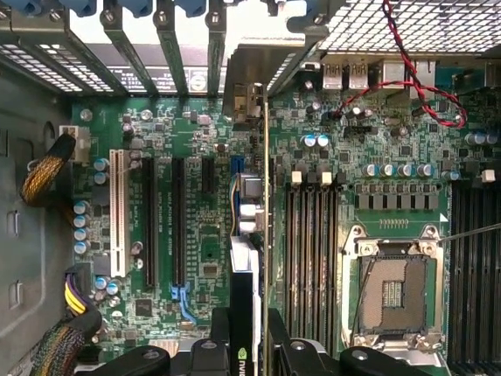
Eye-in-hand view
Input: Camera-to-empty CPU socket range?
A) 52.8 centimeters B) 25.3 centimeters C) 12.1 centimeters
Output: B)
Input: Would you say the empty CPU socket is wider than 10 centimeters?
A) Yes B) No
Output: B)
